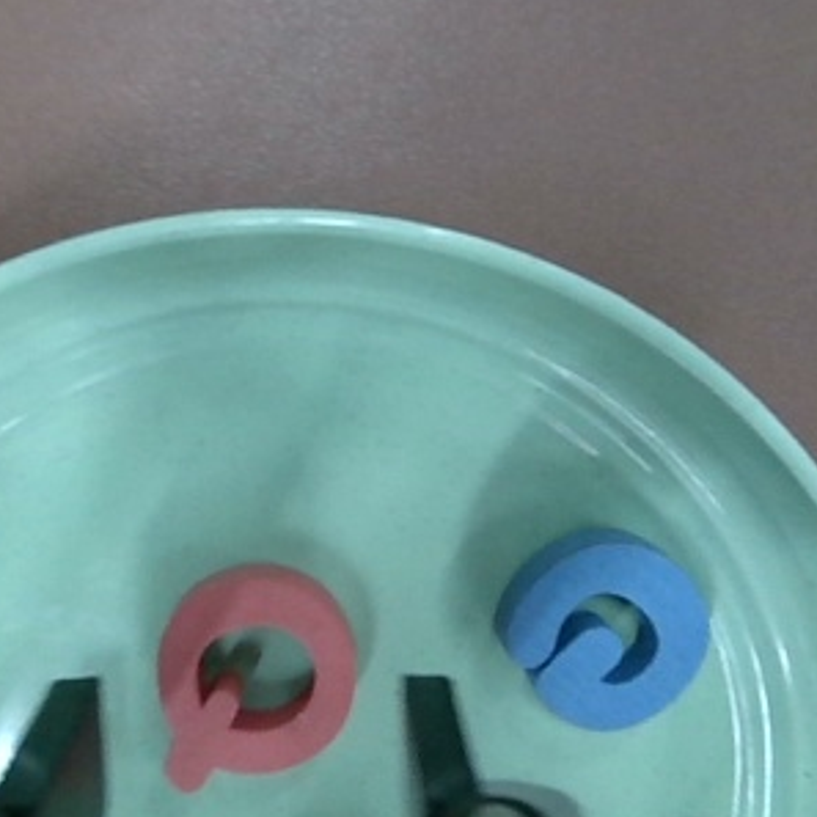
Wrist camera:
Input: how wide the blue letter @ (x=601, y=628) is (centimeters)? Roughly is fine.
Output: That'd be about 3 centimeters.
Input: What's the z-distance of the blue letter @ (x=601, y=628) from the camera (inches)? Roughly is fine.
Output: Somewhere near 7 inches.
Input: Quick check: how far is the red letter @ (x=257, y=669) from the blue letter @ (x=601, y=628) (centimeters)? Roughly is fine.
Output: Around 6 centimeters, point to point.
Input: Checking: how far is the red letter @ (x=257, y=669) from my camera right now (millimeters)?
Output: Close to 178 millimeters.
